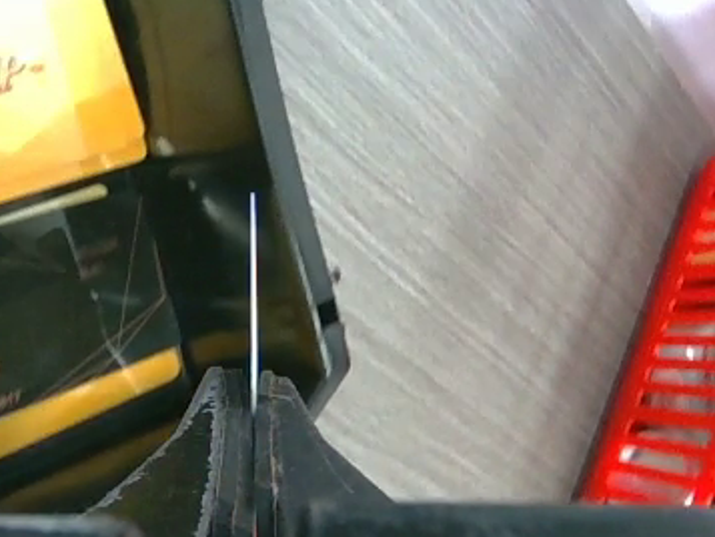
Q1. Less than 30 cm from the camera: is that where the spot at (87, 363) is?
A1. yes

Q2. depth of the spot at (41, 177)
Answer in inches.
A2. 8.2 in

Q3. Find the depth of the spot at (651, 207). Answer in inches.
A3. 17.9 in

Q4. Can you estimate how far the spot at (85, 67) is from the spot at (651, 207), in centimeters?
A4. 33.7 cm

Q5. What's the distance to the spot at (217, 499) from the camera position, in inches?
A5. 3.4 in

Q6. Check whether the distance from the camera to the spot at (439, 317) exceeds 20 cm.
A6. yes

